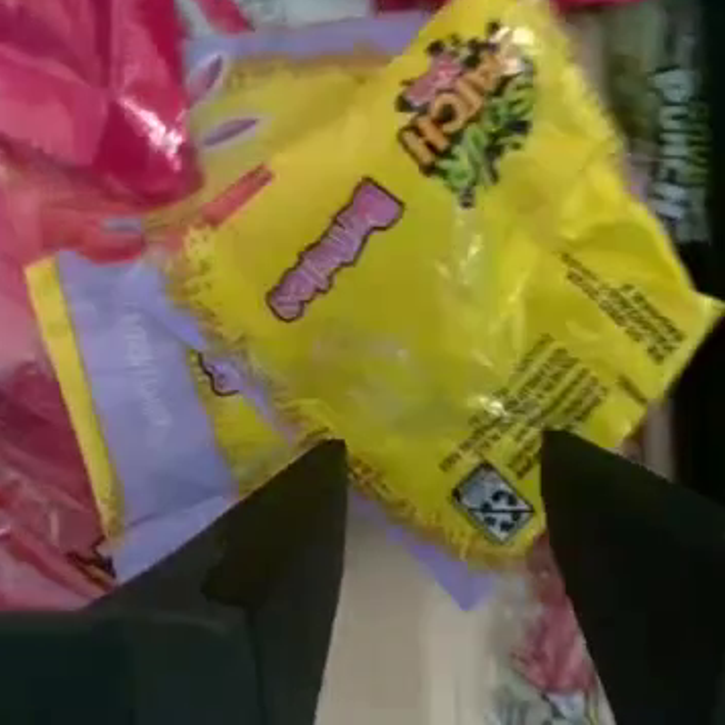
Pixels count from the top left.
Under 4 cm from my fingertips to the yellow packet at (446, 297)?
yes

